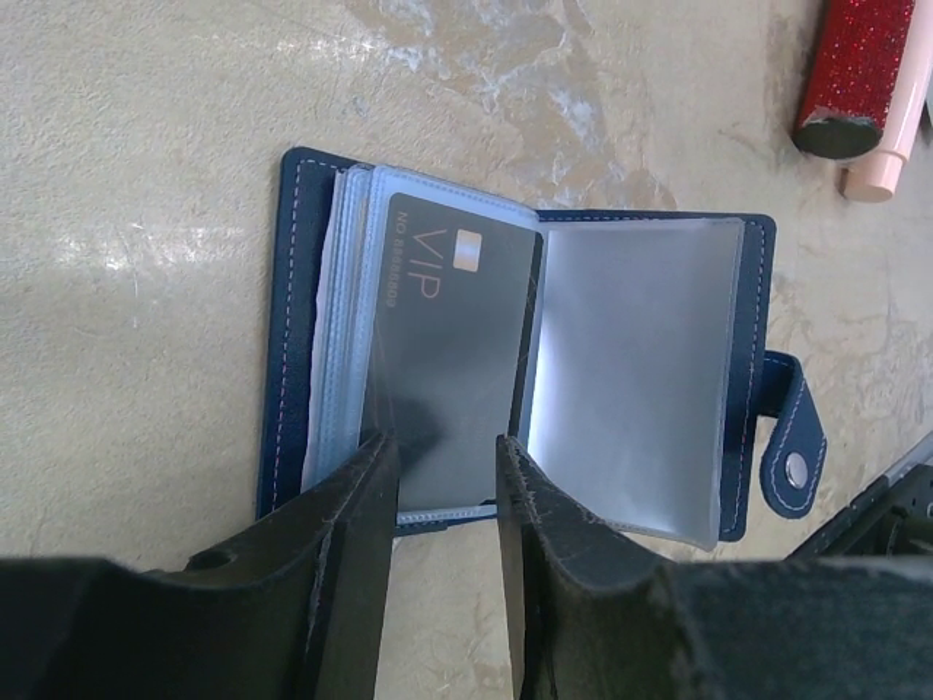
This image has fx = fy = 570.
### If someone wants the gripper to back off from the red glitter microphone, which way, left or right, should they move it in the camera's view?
left

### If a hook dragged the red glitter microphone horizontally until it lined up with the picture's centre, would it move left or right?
left

